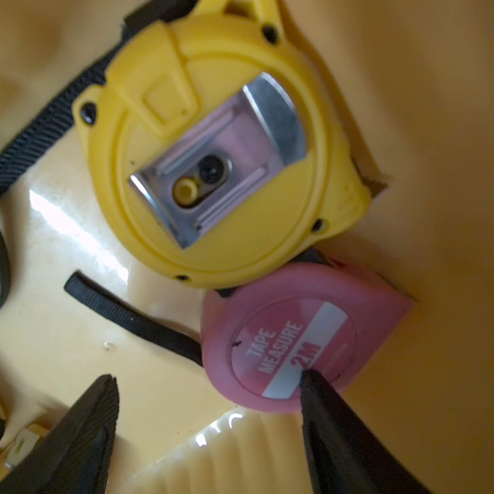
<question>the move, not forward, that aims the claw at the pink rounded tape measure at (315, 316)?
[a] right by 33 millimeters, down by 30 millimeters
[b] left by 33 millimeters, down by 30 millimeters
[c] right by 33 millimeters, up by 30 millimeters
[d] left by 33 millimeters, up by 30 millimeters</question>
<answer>[c] right by 33 millimeters, up by 30 millimeters</answer>
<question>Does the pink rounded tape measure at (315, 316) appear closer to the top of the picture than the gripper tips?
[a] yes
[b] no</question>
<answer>[a] yes</answer>
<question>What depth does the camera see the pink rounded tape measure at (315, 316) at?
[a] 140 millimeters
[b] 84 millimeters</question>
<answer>[b] 84 millimeters</answer>
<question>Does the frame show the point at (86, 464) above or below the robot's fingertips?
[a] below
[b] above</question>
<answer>[a] below</answer>
